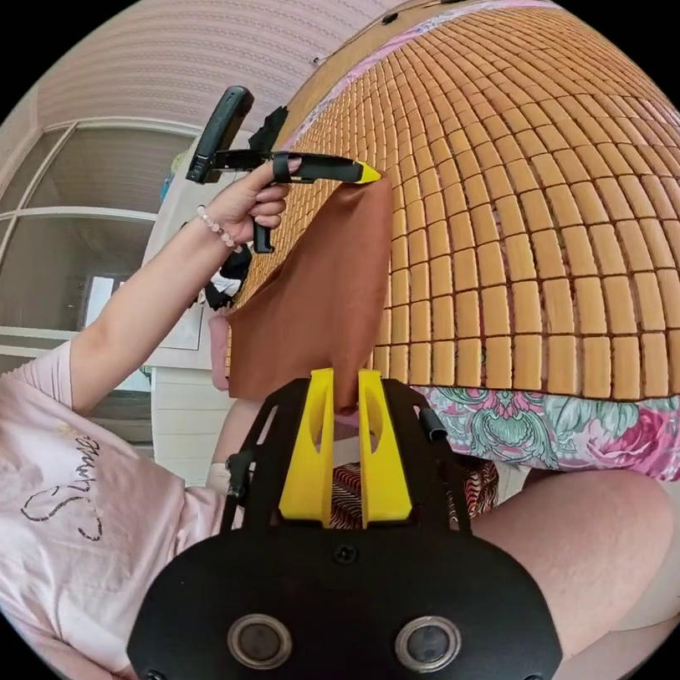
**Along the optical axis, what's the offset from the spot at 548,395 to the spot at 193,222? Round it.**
around 4 inches

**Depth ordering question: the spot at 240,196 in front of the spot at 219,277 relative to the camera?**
yes

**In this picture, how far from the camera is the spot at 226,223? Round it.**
around 9 inches

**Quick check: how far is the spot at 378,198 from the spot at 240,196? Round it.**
around 6 inches

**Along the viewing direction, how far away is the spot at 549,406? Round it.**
around 5 inches

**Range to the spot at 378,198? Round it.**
around 9 inches

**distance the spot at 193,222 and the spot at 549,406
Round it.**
around 14 inches

